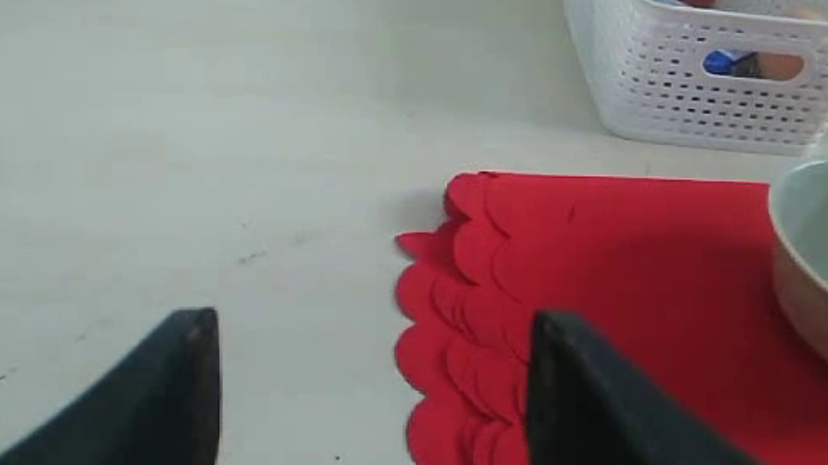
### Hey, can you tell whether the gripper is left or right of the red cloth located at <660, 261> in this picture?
left

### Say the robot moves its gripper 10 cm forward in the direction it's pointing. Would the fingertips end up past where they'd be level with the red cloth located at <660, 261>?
No

